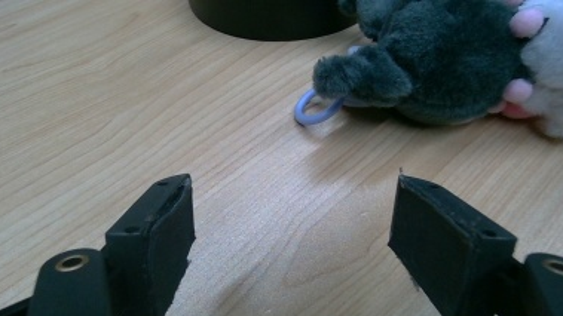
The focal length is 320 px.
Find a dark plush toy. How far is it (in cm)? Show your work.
Pixel: (438, 66)
Opposite edges: (318, 62), (520, 62)
Size in the image = 520 - 318 = 202 px
True size ≈ 8.2 cm
Distance from the camera = focal length · true size / size in the image = 320 · 8.2 / 202 = 13.0 cm
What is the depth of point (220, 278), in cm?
12.2
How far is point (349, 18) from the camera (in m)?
0.208
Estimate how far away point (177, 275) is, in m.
0.087
